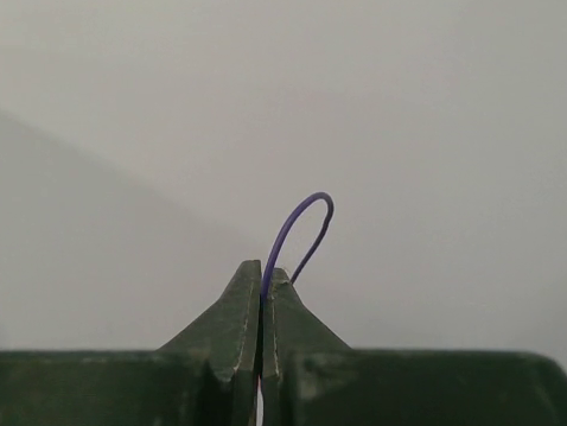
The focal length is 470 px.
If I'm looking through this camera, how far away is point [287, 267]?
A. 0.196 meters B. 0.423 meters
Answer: B. 0.423 meters
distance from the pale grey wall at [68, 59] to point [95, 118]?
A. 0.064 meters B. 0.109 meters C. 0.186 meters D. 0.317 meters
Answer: A. 0.064 meters
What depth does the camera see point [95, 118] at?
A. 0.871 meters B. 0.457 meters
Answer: B. 0.457 meters
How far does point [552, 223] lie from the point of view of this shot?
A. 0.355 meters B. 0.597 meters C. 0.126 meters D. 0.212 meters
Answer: A. 0.355 meters
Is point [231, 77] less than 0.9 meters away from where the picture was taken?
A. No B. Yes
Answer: B. Yes
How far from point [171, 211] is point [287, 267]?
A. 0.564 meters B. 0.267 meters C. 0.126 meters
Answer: C. 0.126 meters
